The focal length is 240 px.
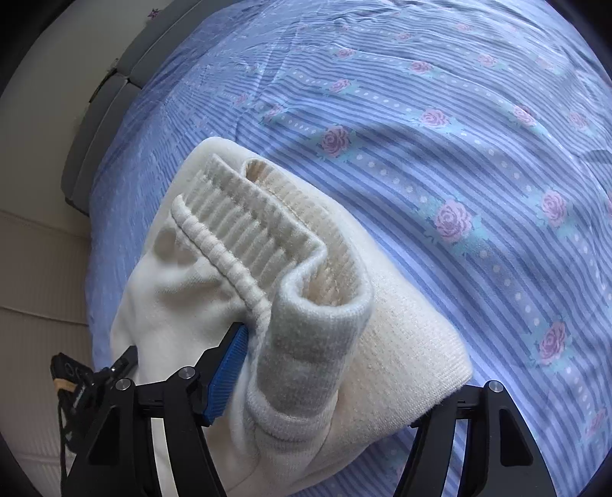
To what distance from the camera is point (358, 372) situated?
0.08 m

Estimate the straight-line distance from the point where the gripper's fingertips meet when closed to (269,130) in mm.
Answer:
169

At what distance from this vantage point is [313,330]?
0.212 feet

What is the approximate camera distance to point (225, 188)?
0.363 feet

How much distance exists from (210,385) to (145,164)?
532 mm

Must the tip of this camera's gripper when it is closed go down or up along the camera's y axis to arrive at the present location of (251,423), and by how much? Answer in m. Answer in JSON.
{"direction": "down", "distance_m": 0.028}

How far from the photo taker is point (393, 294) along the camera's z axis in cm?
8.6

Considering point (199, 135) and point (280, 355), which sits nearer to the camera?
point (280, 355)

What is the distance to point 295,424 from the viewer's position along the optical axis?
72 millimetres

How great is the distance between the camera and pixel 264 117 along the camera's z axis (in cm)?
19.3

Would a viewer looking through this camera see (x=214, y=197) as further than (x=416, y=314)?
Yes

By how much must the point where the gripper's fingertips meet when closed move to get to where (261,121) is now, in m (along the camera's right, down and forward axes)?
(-0.047, -0.171, 0.064)

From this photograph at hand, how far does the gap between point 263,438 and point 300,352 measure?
48 mm

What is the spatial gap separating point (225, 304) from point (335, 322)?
6.5 centimetres

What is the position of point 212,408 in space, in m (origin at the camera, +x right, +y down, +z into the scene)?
(-0.032, 0.049, 0.062)

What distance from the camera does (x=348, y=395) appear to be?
0.08m

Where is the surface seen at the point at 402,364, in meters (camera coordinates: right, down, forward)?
(0.032, 0.036, 0.072)

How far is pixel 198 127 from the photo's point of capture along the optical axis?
10.54 inches

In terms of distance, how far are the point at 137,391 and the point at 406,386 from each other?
9.9cm

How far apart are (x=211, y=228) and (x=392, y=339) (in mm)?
97

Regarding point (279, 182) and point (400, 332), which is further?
point (279, 182)

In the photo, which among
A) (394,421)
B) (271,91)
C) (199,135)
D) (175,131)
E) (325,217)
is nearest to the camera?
(394,421)

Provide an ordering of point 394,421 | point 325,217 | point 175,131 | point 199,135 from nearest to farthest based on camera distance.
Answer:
point 394,421, point 325,217, point 199,135, point 175,131

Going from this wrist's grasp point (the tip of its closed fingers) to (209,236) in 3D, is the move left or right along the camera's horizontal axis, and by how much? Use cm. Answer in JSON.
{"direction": "left", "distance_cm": 5.2}

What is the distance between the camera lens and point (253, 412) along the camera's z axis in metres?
0.07

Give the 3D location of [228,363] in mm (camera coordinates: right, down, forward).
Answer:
(-32, 39, 82)

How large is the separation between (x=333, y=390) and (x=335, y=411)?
1.4cm
